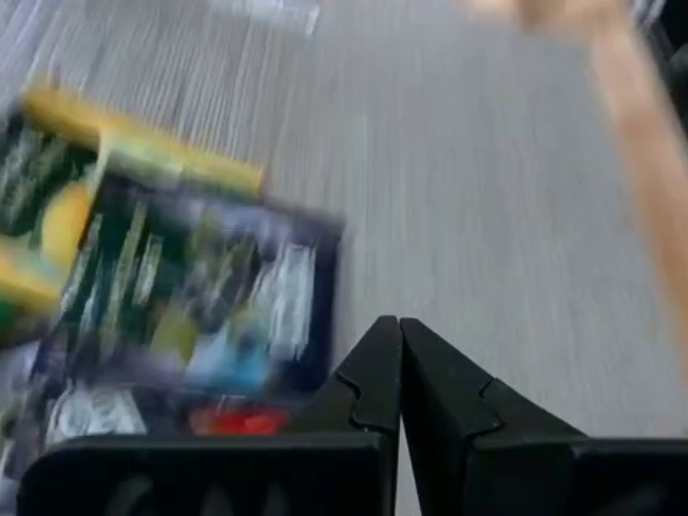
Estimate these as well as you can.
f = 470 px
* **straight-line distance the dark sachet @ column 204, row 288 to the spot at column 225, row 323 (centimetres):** 1.3
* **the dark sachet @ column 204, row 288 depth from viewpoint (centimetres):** 14.6
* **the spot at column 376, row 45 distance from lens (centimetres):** 22.8
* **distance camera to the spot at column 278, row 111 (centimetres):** 19.2
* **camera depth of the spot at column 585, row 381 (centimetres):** 17.1
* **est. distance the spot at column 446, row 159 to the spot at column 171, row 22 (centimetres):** 13.1
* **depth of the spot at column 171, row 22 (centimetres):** 19.8
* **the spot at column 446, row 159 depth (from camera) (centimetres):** 20.5
